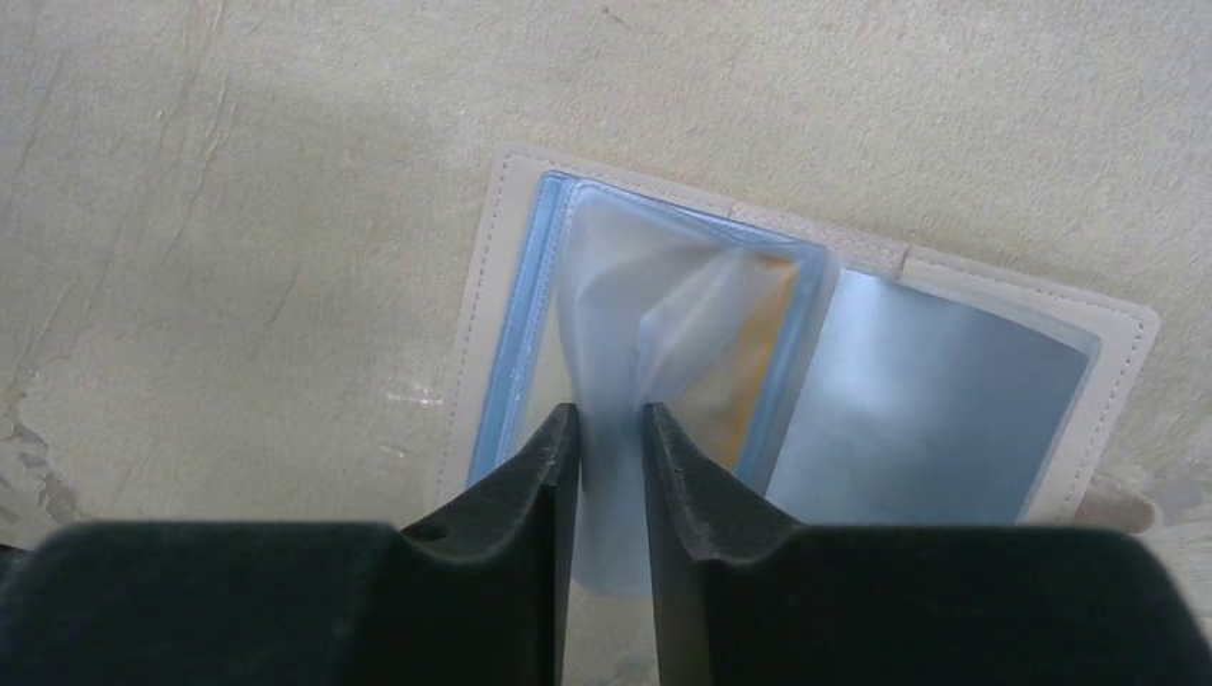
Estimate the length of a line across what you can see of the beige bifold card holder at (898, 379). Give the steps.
True size ~ 16.9 cm
Opposite edges: (456, 341), (1077, 502)
Size in pixels = sqrt((1077 - 456)**2 + (502 - 341)**2) = 642 px
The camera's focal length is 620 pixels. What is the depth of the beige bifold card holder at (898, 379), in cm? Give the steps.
Distance = focal length * true size / size in pixels = 620 * 16.9 / 642 = 16.3 cm
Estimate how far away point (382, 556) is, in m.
0.035
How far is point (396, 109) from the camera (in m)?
0.153
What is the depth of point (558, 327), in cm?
16.1
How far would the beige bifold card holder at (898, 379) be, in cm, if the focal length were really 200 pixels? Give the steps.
Distance = focal length * true size / size in pixels = 200 * 16.9 / 642 = 5.3 cm
